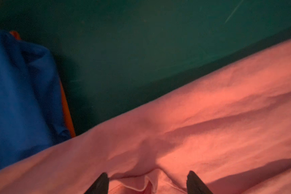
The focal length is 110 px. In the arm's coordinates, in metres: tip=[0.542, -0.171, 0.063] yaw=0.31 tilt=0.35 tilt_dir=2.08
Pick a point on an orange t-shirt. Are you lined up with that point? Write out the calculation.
Orange t-shirt: pixel (65, 105)
Spot straight below the gripper: (149, 144)
Error right in the picture ≈ -0.092 m
Error up in the picture ≈ 0.048 m
Picture right, in the arm's axes = (cos(yaw), sin(yaw)) = (cos(0.31), sin(0.31)) = (0.952, 0.305)
Picture up, in the arm's axes = (-sin(yaw), cos(yaw)) = (-0.305, 0.952)
Move = error right · picture right + error up · picture up = -0.092 · (0.952, 0.305) + 0.048 · (-0.305, 0.952) = (-0.102, 0.018) m
Target = tip + move = (0.542, -0.171) + (-0.102, 0.018) = (0.440, -0.153) m
Length of the move = √((-0.102)² + 0.018²) = 0.104 m
Lined up (within 0.02 m)? 0.104 ≥ 0.02, so no
